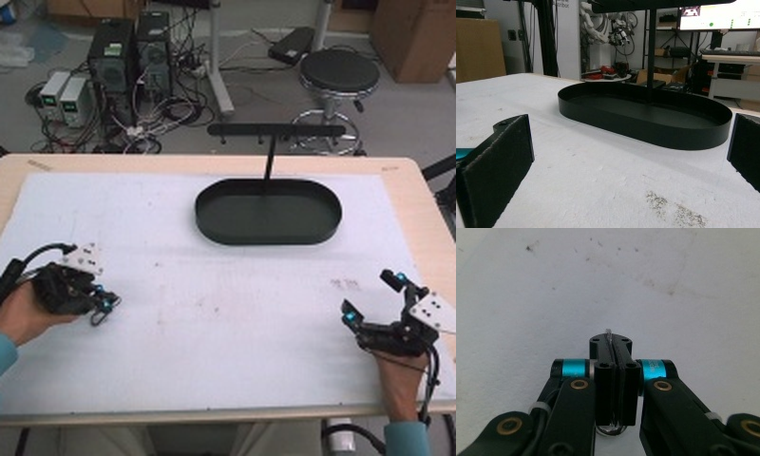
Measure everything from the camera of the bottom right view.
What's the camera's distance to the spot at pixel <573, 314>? Roughly 6 in
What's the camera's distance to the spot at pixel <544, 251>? Roughly 7 in
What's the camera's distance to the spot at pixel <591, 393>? Roughly 3 in
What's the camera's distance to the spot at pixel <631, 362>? Roughly 3 in
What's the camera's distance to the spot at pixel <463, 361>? Roughly 5 in
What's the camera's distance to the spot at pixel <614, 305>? Roughly 6 in
